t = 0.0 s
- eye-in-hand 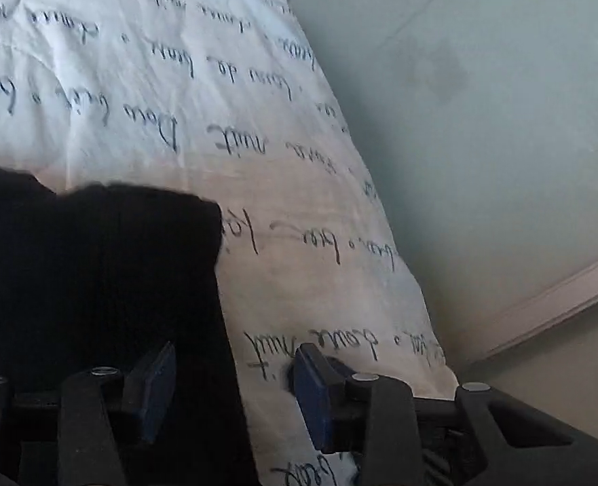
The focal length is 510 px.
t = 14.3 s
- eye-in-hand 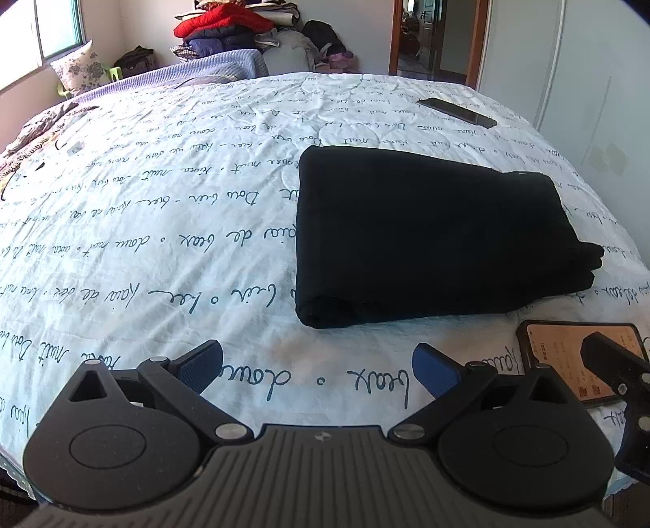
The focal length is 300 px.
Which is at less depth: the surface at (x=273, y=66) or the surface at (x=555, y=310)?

The surface at (x=555, y=310)

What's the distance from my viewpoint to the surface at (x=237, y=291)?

21.5 centimetres

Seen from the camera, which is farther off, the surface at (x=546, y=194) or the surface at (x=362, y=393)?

The surface at (x=546, y=194)

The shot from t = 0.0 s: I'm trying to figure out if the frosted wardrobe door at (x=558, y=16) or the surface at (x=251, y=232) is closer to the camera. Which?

The surface at (x=251, y=232)

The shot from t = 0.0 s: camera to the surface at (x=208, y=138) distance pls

28.8 centimetres

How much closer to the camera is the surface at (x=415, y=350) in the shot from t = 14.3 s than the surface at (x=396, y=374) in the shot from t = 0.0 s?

15.0 centimetres

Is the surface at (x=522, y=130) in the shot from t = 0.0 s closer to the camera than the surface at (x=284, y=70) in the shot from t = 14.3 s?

Yep

